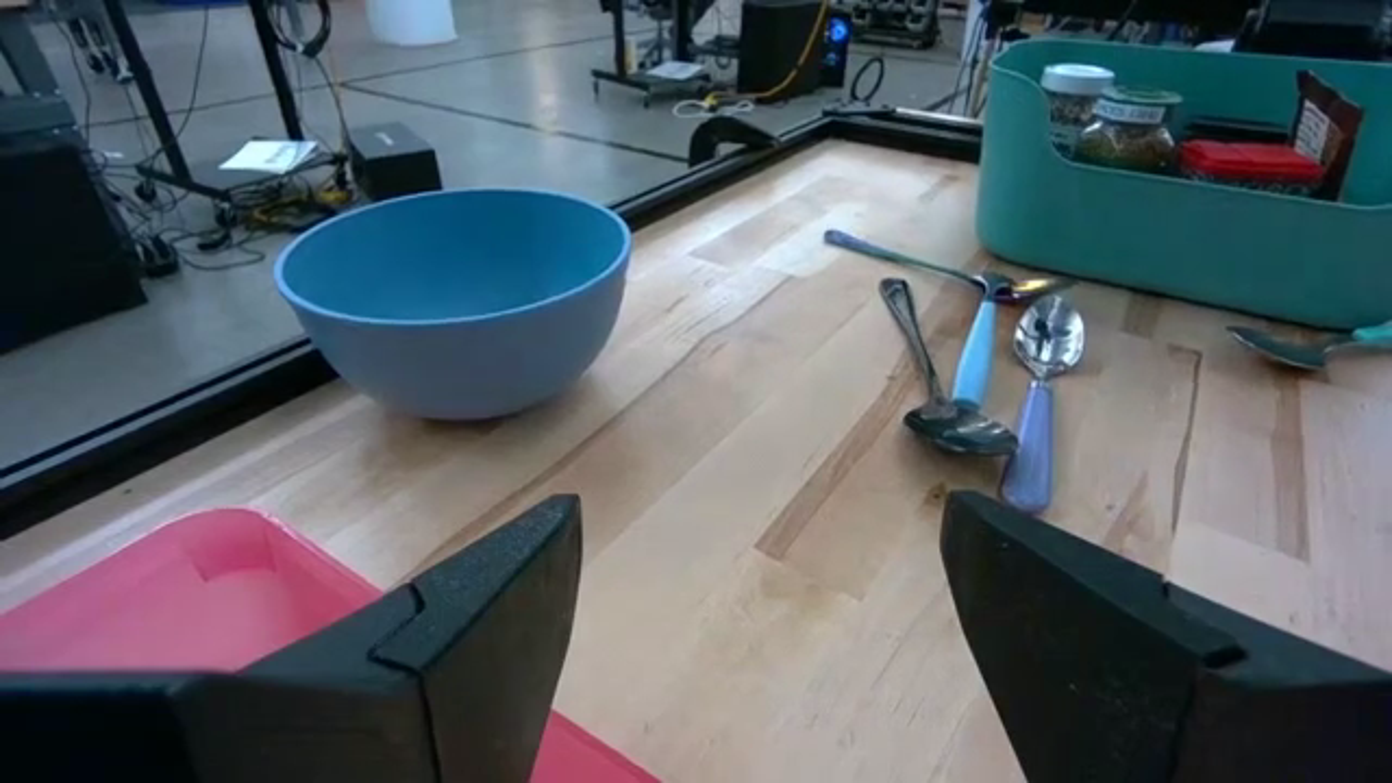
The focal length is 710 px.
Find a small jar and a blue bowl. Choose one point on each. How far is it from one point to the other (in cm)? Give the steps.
Small jar: at (1123, 142), depth ≈ 42.3 cm
Blue bowl: at (451, 286), depth ≈ 37.4 cm
Difference in the image plane ≈ 40.0 cm
Depth difference = 42.3 - 37.4 = 4.9 cm
Straight-line distance = √(difference in the image plane² + depth difference²) = √(40.0² + 4.9²) = 40.3 cm
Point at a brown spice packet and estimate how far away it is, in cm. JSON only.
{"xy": [1327, 116], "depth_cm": 40.0}
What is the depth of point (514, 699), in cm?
7.8
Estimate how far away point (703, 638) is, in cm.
22.9
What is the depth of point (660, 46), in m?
4.968
